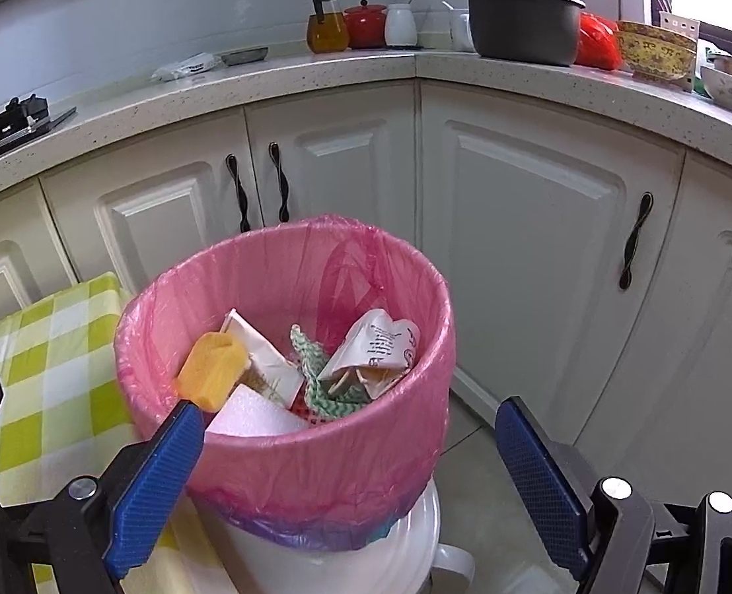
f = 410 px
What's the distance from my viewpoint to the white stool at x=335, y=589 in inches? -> 11.5 inches
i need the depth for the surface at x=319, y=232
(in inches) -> 14.3 inches
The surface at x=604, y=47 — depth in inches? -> 21.2 inches
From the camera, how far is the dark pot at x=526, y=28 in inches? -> 16.8 inches
